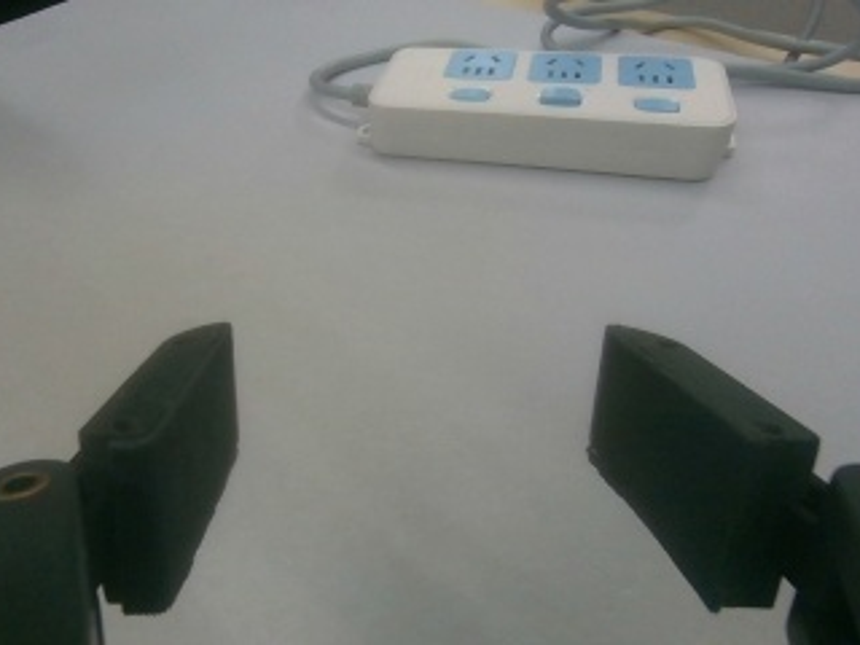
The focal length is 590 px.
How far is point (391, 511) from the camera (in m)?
0.172
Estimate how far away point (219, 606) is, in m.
0.158
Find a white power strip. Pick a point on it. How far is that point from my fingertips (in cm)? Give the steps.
Where the fingertips would meet: pixel (408, 356), depth ~ 11.2 cm
White power strip: pixel (573, 111), depth ~ 26.4 cm
Forward = object depth - fingertip depth = 26.4 - 11.2 = 15.2 cm
Right of the fingertips ~ 8.7 cm
Down from the fingertips ~ -10.2 cm
Straight-line distance = sqrt(forward**2 + right**2 + down**2) = sqrt(15.2**2 + 8.7**2 + (-10.2)**2) = 20.3 cm
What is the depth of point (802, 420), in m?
0.180
